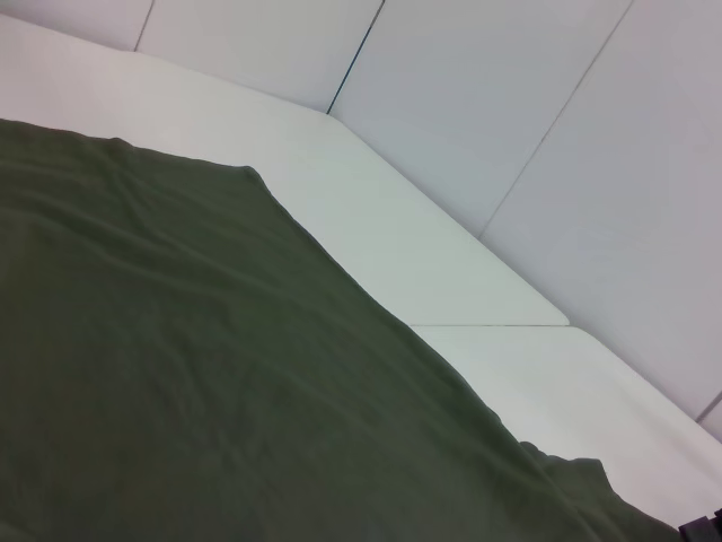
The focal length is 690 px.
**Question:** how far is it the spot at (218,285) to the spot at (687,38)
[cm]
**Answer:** 63.2 centimeters

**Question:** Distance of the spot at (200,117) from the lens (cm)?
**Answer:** 83.2 centimeters

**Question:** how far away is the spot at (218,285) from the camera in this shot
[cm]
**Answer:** 51.8 centimeters

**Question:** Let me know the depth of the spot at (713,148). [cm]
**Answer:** 78.6 centimeters

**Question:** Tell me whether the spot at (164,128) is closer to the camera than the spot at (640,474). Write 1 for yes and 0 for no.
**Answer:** 0

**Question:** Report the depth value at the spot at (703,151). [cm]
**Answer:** 79.4 centimeters

